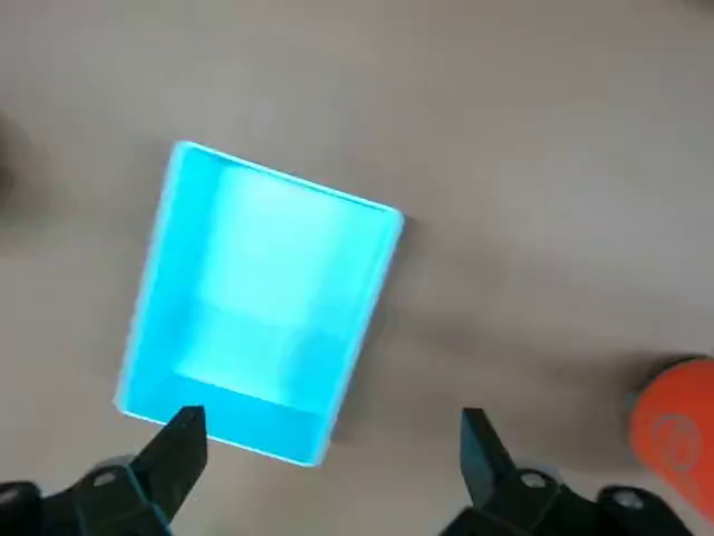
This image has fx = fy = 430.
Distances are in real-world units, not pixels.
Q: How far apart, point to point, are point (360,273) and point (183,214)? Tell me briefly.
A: Estimated: 22.6 cm.
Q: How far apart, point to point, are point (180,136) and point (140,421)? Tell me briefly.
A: Estimated: 40.0 cm.
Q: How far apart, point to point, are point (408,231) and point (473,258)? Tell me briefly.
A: Estimated: 9.2 cm.
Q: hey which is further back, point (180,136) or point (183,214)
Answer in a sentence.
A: Point (180,136) is more distant.
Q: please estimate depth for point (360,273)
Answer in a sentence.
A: Point (360,273) sits about 56.7 cm away.
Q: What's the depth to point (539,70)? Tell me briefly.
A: About 51.5 cm from the camera.
